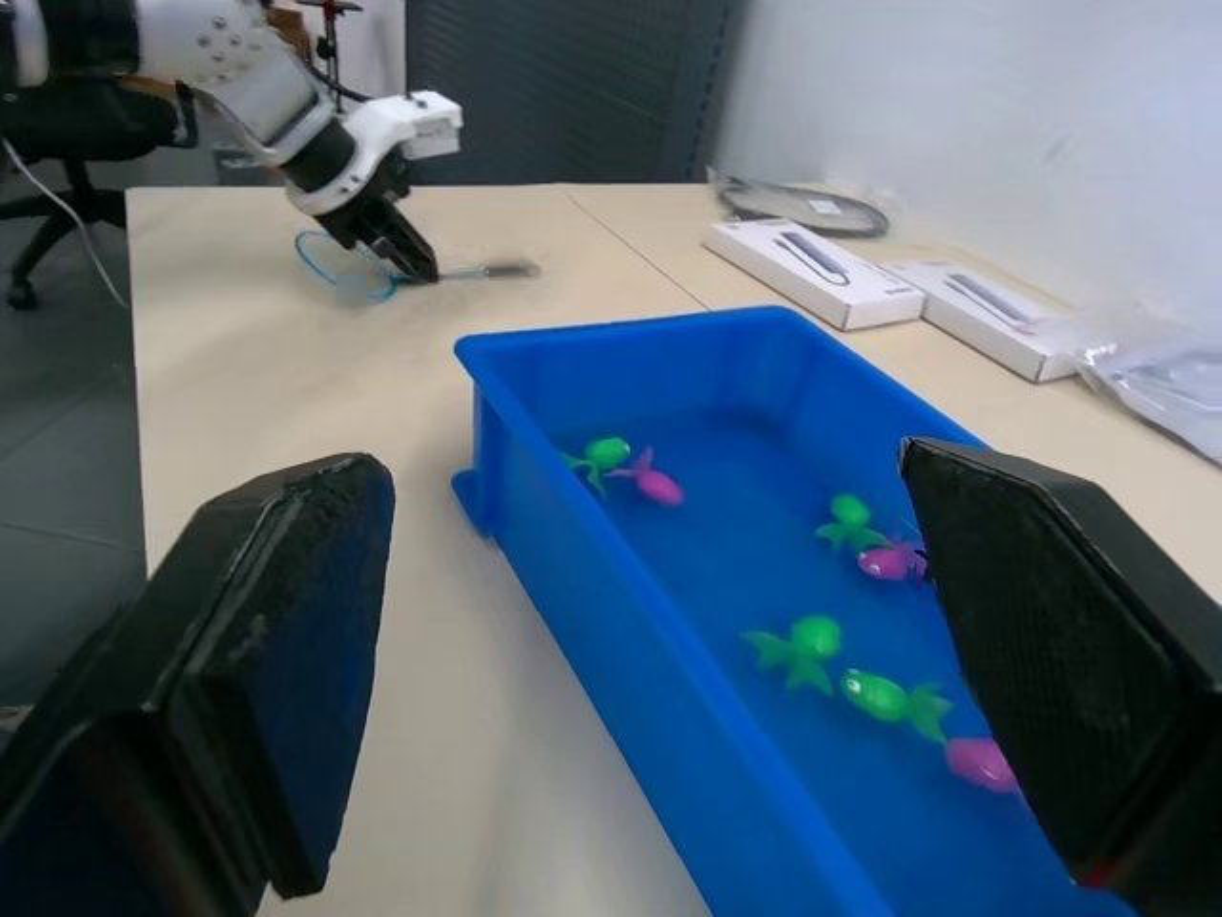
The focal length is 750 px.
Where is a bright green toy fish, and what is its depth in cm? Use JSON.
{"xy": [871, 692], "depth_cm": 27.6}
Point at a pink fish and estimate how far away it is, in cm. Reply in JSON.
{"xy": [655, 486], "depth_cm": 36.4}
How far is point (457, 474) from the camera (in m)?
0.371
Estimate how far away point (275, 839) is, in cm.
6.3
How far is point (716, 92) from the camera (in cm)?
107.4
